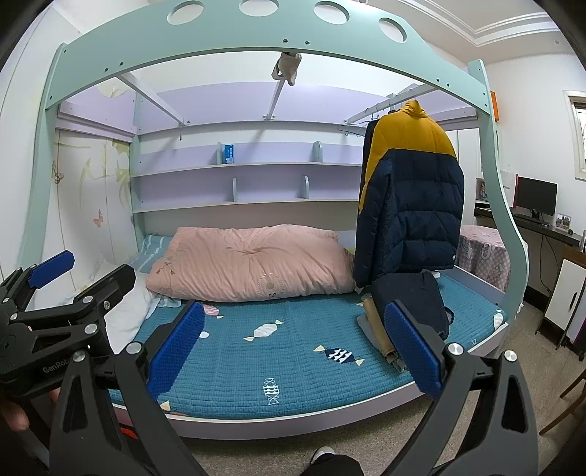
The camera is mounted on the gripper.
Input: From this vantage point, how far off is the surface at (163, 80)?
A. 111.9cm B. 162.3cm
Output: A
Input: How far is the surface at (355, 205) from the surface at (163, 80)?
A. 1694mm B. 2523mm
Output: A
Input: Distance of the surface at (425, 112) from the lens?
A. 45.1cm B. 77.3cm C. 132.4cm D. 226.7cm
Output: B
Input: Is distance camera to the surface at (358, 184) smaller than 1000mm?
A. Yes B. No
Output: B
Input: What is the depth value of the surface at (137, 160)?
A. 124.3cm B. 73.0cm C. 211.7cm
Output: A
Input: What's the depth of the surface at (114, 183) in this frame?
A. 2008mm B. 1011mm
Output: B
